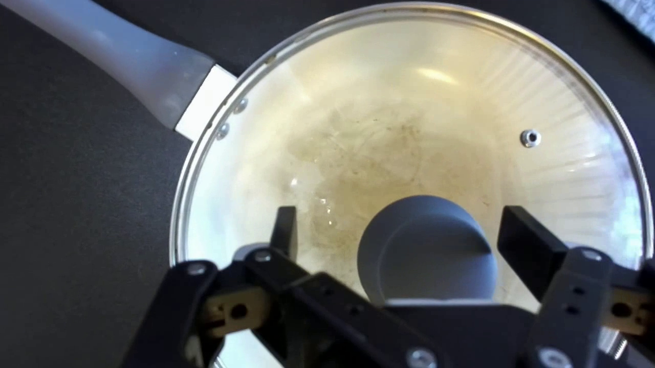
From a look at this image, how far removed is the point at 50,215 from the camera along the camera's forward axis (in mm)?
290

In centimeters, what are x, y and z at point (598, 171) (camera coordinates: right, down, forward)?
(16.0, -0.8, 22.4)

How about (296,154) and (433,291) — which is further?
(296,154)

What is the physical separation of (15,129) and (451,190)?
0.332 metres

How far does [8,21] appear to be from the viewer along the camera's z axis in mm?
279

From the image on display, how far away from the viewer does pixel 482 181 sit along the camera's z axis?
0.274 metres

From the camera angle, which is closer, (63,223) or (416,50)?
(416,50)

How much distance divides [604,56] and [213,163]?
296 millimetres

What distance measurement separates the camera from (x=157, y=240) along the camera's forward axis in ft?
0.959

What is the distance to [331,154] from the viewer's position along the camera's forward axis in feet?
0.909

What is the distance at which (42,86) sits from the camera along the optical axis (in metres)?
0.284

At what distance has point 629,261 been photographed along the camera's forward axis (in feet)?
0.714

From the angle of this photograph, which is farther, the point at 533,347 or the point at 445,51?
the point at 445,51

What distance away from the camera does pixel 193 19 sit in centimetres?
27.5

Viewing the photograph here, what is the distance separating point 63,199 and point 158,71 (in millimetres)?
152

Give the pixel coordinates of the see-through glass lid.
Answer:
(368, 128)

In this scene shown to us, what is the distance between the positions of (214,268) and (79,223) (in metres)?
0.243

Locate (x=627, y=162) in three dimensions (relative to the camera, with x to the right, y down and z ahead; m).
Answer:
(0.167, -0.013, 0.210)
